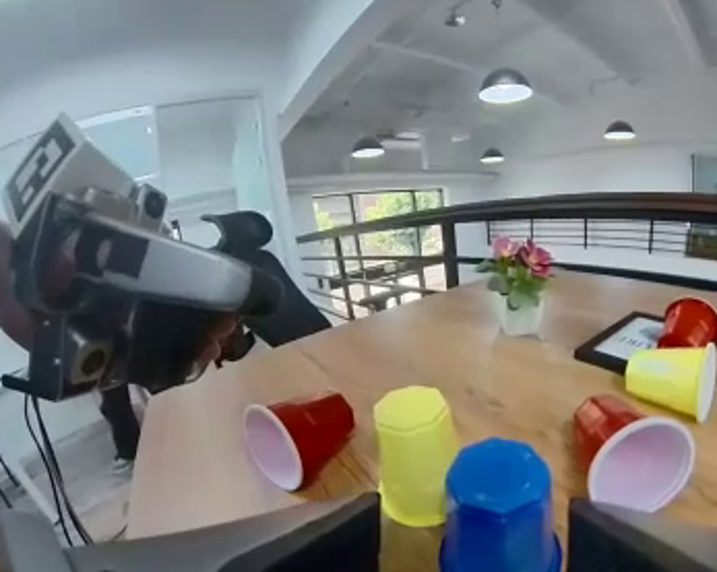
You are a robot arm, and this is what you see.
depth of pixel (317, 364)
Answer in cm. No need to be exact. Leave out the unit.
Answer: 48
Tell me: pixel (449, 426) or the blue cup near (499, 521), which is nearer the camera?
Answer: blue cup near (499, 521)
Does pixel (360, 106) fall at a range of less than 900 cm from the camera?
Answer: yep
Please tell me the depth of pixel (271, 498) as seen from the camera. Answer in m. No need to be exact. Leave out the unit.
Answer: 0.23
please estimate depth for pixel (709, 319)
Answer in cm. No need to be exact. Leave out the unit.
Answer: 21
